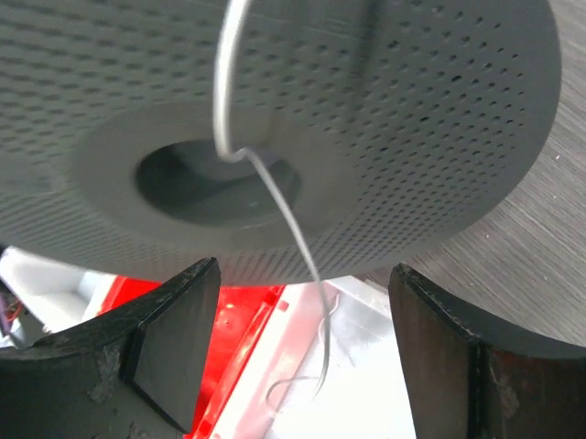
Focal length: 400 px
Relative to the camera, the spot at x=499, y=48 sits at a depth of 8.2 cm.
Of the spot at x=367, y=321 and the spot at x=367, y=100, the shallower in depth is the spot at x=367, y=100.
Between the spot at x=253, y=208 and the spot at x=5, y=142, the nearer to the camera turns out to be the spot at x=5, y=142.
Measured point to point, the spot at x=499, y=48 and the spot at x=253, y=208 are 8.8 cm apart.
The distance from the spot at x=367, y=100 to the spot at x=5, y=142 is 8.8 cm.
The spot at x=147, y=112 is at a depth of 9.4 cm.
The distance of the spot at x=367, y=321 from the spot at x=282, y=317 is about 8.2 cm.
